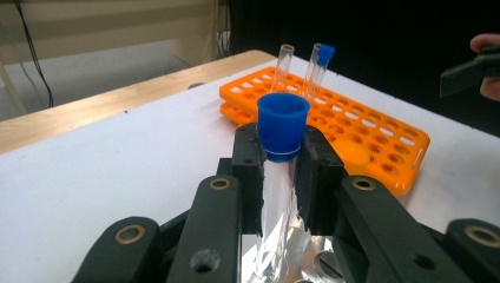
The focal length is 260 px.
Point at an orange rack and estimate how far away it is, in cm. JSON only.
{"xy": [346, 120], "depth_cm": 30.9}
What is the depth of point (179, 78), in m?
0.492
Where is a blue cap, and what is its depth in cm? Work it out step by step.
Pixel: (283, 107)
Endpoints: (283, 93), (283, 160)
Apparent span = 160 − 93 = 67 px
Physical span ≈ 2.6 cm
Distance = focal length × physical span ÷ apparent span = 260 × 2.6 ÷ 67 = 10.1 cm
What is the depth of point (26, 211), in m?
0.223
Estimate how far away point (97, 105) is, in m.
0.393
